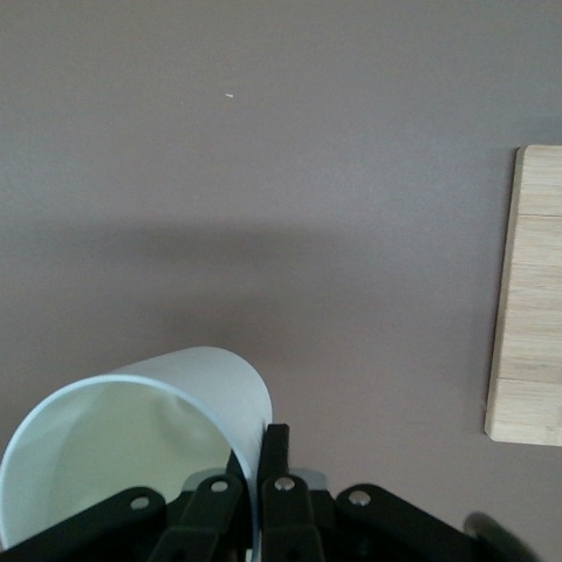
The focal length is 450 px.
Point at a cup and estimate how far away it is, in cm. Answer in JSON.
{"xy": [160, 420], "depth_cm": 19.8}
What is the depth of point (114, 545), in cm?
9.9
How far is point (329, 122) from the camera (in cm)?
35.9
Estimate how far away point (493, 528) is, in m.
0.306
